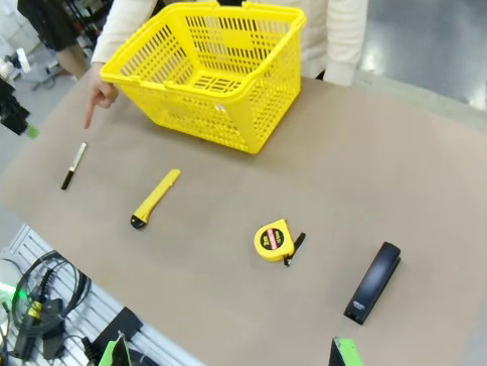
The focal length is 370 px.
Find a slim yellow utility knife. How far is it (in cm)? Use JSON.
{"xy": [140, 218], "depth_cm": 70.3}
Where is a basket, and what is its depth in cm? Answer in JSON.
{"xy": [211, 70], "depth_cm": 80.1}
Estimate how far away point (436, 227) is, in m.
0.491
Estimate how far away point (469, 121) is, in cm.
143.1
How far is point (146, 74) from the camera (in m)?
0.712
